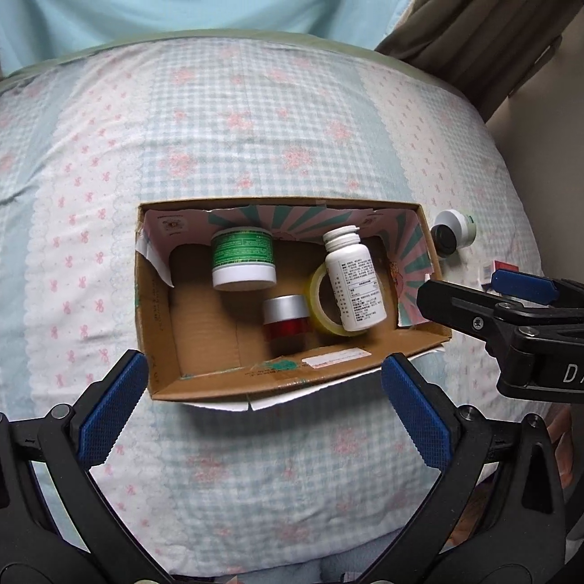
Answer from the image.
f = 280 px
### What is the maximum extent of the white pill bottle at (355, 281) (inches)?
Maybe 4.2 inches.

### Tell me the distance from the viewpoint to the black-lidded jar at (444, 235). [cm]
It's about 36.1 centimeters away.

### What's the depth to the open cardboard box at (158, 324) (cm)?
Close to 24.7 centimeters.

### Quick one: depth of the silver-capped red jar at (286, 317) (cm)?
Roughly 28.2 centimeters.

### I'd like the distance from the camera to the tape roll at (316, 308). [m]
That's 0.301 meters.

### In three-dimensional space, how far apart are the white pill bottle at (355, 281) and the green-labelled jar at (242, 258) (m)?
The distance is about 0.113 meters.

